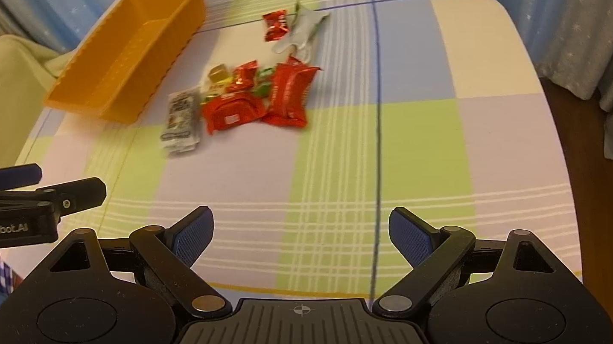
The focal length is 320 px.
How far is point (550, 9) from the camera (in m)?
0.780
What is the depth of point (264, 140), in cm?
30.6
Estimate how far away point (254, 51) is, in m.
0.391
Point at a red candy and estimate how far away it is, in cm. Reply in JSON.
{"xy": [291, 81], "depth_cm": 29.0}
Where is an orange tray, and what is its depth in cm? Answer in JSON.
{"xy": [115, 71], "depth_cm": 46.6}
